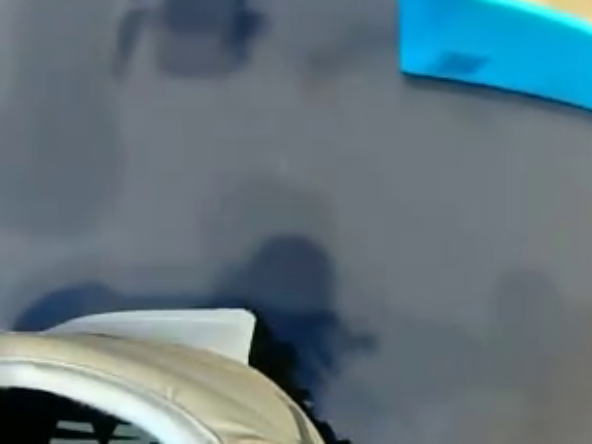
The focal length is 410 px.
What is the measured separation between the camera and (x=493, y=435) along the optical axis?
0.33 meters

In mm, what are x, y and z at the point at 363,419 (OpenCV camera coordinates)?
(58, 172, 324)

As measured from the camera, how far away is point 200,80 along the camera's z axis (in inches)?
13.10

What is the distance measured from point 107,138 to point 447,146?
0.961 feet

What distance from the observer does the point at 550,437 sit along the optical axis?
32.6cm

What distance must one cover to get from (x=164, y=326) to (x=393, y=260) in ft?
0.79

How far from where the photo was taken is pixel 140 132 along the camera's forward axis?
330mm

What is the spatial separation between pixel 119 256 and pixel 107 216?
1.45 inches

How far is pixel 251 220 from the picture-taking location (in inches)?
12.95

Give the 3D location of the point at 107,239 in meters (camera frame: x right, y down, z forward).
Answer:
(-0.162, 0.009, 0.327)

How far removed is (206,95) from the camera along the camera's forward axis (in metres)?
0.33

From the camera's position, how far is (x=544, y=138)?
33.5 cm

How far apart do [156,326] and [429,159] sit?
0.907 ft

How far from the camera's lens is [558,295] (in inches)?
13.01

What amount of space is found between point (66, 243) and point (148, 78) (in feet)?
0.53

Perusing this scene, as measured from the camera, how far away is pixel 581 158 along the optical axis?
13.19 inches

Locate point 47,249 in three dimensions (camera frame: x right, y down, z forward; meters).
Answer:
(-0.228, 0.014, 0.326)

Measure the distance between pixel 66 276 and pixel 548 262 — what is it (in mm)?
443
